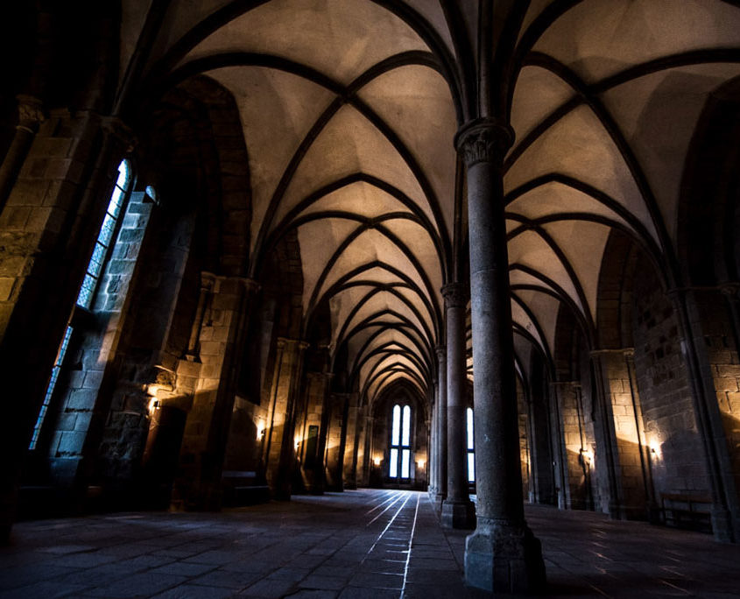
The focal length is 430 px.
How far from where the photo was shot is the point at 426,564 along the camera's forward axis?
14.6 feet

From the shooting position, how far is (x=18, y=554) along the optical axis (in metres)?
3.75

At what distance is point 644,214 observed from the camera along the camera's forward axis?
10797 mm

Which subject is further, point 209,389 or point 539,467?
point 539,467

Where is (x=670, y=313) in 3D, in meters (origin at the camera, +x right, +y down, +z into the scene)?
(8.43, 0.41, 12.09)

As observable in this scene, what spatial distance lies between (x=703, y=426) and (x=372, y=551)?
8034 mm

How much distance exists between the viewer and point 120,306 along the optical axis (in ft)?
28.6

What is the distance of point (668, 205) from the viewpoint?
10383mm

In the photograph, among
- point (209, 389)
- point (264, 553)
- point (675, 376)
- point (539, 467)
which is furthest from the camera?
point (539, 467)

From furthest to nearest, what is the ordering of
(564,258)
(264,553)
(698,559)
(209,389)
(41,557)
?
(564,258), (209,389), (698,559), (264,553), (41,557)

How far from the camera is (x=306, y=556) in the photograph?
4.43m

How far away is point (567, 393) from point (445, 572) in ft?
53.4

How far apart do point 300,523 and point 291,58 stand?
9.04 meters

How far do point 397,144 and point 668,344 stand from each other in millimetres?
9397

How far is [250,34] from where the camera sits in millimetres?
8250

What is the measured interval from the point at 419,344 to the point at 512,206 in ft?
41.6

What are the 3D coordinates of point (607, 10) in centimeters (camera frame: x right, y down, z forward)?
(422, -513, 767)

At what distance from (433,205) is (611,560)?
822 cm

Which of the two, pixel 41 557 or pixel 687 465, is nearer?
pixel 41 557

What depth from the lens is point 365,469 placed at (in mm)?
33625

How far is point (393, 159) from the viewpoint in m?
11.5

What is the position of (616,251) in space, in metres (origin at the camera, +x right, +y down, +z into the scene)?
(7.74, -1.50, 13.55)

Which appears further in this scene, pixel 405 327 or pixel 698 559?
pixel 405 327
